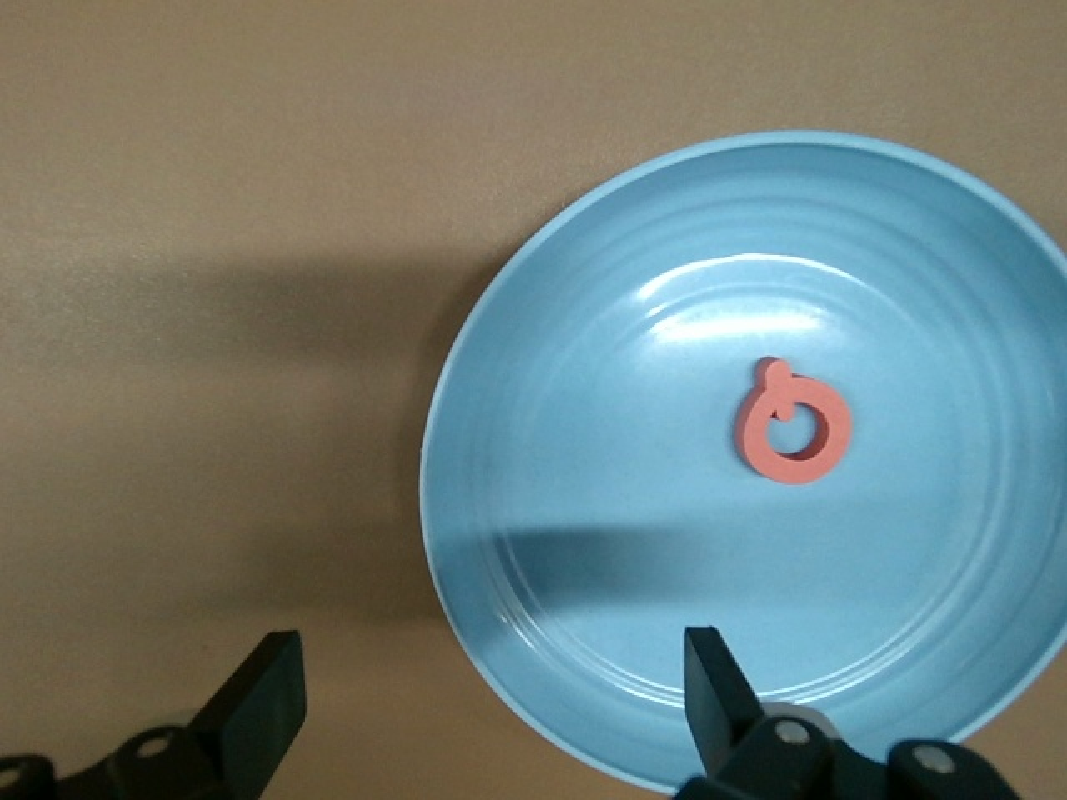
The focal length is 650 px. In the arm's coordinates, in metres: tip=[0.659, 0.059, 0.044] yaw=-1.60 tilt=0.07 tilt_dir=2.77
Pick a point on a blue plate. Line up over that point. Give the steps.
Blue plate: pixel (551, 550)
Spot straight below the gripper: (503, 574)
Gap right in the image ≈ 0.015 m
Gap up in the image ≈ 0.005 m
Image right, in the arm's axes = (cos(yaw), sin(yaw)) = (cos(-1.60), sin(-1.60)) = (-0.029, -1.000)
Image up, in the arm's axes = (-sin(yaw), cos(yaw)) = (1.000, -0.029)
Move = gap right × image right + gap up × image up = 0.015 × (-0.029, -1.000) + 0.005 × (1.000, -0.029) = (0.005, -0.015) m
Goal = tip + move = (0.659, 0.059) + (0.005, -0.015) = (0.664, 0.044) m
Length of the move = √(0.005² + (-0.015)²) = 0.016 m
Lined up before moving (within 0.02 m)? 0.016 < 0.02, so yes
